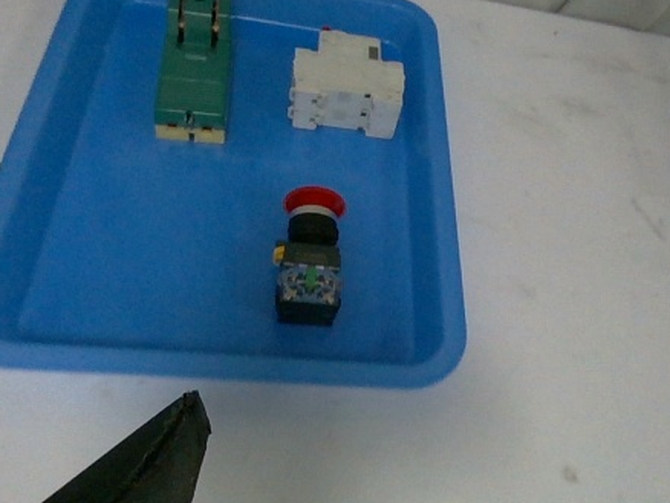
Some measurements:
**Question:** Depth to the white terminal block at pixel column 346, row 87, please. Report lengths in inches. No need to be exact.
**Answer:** 16 in

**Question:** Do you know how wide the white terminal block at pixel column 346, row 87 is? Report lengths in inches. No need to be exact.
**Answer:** 3 in

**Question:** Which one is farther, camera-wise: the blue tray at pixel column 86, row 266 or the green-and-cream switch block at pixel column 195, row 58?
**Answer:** the green-and-cream switch block

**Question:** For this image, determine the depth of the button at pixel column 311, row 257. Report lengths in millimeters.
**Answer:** 343 mm

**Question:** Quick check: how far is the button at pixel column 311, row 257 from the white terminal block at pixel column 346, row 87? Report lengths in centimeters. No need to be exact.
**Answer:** 13 cm

